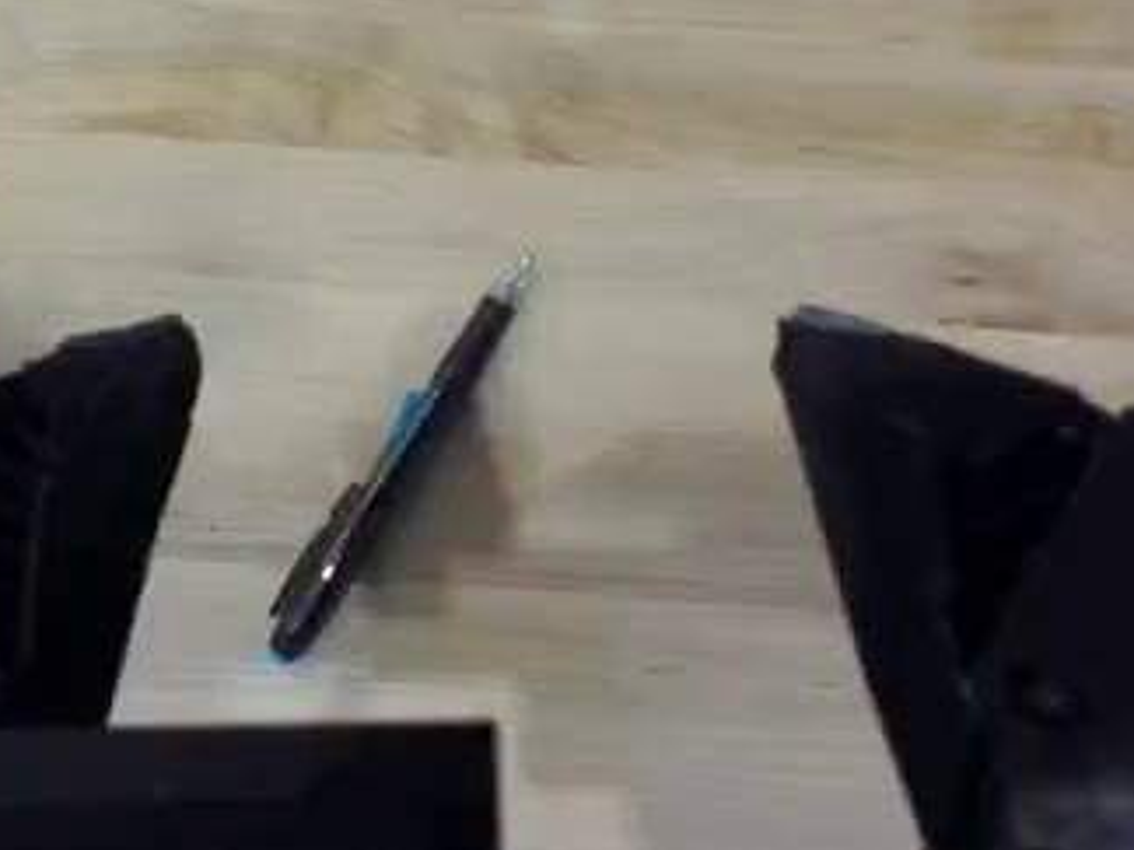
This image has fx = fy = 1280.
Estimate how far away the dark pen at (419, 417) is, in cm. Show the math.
Actual size ~ 14.1 cm
Endpoints: (272, 657), (514, 264)
Apparent size = sqrt((514 - 272)**2 + (657 - 264)**2) = 462 px
Distance from the camera = focal length * actual size / apparent size = 1280 * 14.1 / 462 = 39.1 cm
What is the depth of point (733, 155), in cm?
41.9
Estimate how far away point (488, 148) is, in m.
0.423
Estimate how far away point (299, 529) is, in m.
0.399
